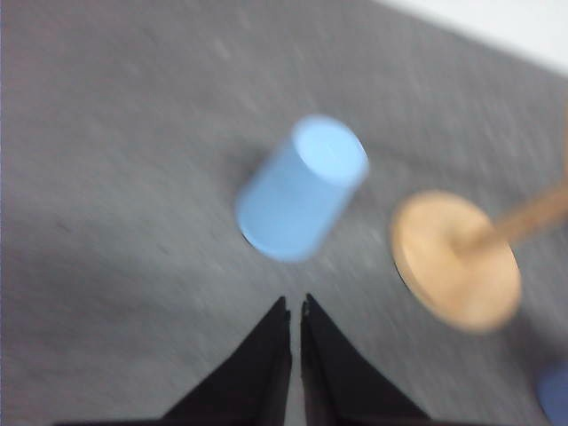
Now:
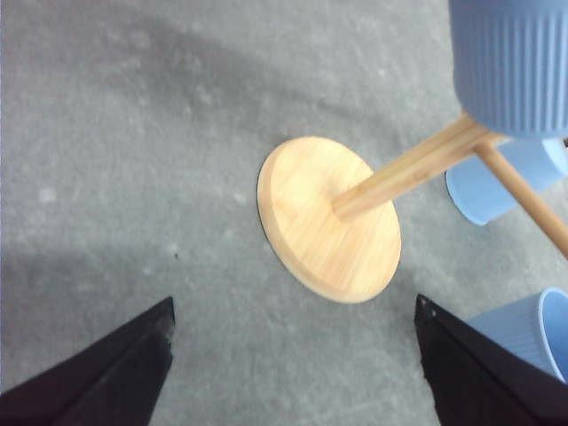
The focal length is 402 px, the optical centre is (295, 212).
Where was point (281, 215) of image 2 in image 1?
[409, 252]
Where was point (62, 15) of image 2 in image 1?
[272, 116]
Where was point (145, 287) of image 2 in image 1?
[313, 289]
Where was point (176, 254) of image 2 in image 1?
[333, 271]
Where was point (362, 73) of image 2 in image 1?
[489, 143]
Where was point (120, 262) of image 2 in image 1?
[299, 270]
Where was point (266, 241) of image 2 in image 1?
[397, 271]
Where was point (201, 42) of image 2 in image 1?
[355, 127]
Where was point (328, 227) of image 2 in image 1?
[449, 266]
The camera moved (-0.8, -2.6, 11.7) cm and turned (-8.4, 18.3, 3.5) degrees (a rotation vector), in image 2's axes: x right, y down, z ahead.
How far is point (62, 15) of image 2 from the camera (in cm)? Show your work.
Match in image 1: (272, 116)
Lens distortion: small
With the camera's turn undone = (272, 116) rotated by (8.4, -18.3, -3.5) degrees = (122, 46)
Shift in x = 122 - 62 = 60 px
Pixels from centre = 122 - 295 = -173 px
Depth = (focal length * move right - pixels from centre * move ahead) / shift = (402 * (-0.8) - (-173) * 11.7) / 60 = (-321.6 - (-2024.1)) / 60 = 1702.5 / 60 = 28.4 cm
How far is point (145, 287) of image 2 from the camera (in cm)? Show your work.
Match in image 1: (313, 289)
Lens distortion: small
With the camera's turn undone = (313, 289) rotated by (8.4, -18.3, -3.5) degrees = (185, 233)
Shift in y = 233 - 287 = -54 px
Pixels from centre = 233 - 212 = 21 px
Depth = (focal length * move down - pixels from centre * move ahead) / shift = (402 * (-2.6) - 21 * 11.7) / (-54) = (-1045.2 - 245.7) / (-54) = -1290.9 / (-54) = 23.9 cm
